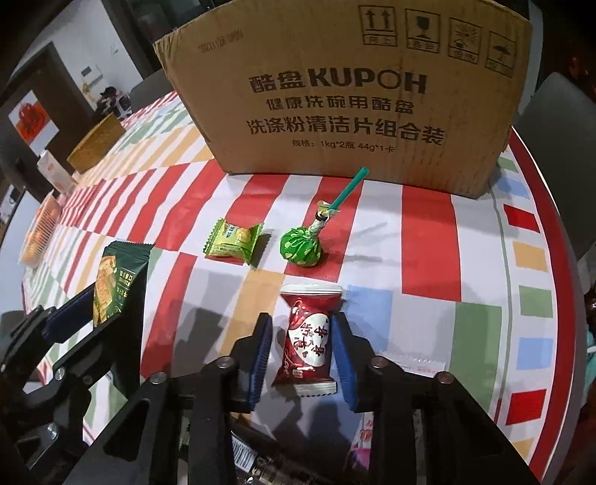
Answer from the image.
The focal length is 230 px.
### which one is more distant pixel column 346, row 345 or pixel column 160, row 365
pixel column 160, row 365

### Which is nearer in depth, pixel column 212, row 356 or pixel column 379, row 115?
pixel column 379, row 115

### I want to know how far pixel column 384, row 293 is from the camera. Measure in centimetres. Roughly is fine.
13

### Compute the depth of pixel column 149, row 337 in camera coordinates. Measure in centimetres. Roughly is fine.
15

